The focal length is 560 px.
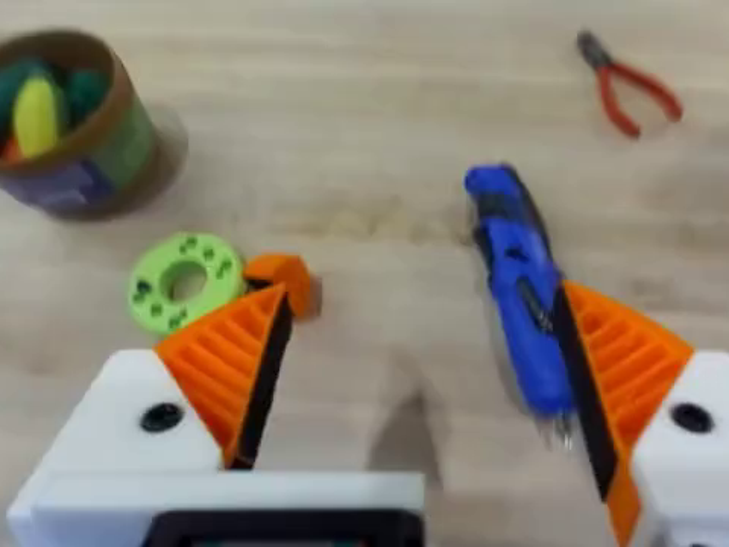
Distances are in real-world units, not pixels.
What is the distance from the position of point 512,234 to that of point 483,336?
7.9 cm

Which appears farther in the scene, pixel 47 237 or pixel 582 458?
pixel 47 237

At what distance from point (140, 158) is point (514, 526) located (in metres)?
0.404

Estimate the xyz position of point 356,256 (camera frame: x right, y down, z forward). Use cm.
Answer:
(-0.6, -1.4, 45.4)

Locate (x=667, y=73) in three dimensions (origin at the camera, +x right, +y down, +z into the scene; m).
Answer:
(0.286, -0.189, 0.498)

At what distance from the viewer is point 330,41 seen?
57.1 centimetres

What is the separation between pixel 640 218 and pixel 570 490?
0.222 meters

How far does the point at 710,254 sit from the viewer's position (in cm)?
41.3

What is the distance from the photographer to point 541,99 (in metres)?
0.502

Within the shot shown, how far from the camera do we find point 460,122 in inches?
19.75

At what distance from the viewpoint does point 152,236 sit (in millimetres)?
488

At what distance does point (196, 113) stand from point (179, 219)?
0.120m

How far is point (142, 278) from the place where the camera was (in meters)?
0.445

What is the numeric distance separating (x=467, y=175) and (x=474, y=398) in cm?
17.5

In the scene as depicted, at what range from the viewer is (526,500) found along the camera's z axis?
1.182 feet

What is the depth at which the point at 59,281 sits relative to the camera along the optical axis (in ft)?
1.575

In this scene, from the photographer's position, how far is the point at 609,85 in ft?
1.611

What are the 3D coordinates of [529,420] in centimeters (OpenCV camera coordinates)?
(11.5, 10.2, 38.0)

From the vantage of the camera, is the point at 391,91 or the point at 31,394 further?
the point at 391,91

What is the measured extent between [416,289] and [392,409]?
0.094 meters

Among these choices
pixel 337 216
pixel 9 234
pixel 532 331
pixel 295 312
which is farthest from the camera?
pixel 9 234

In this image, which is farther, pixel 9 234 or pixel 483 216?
pixel 9 234

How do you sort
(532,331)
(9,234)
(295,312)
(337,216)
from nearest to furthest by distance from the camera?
(532,331) < (295,312) < (337,216) < (9,234)
